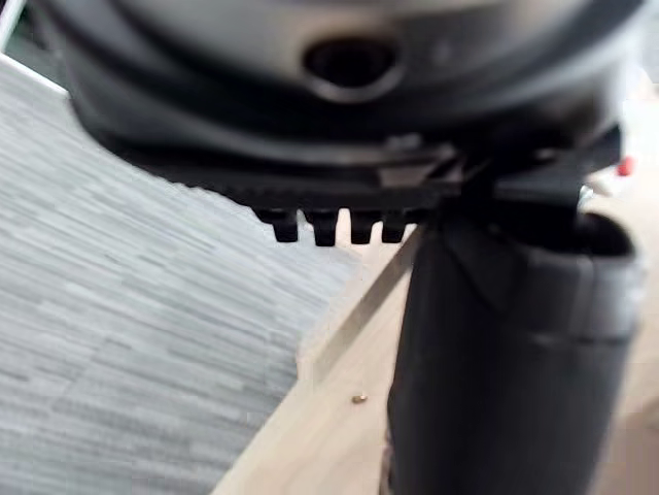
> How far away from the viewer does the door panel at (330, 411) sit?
23.6 cm
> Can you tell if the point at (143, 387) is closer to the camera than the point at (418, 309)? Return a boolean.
false
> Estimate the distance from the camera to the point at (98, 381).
70.5 cm
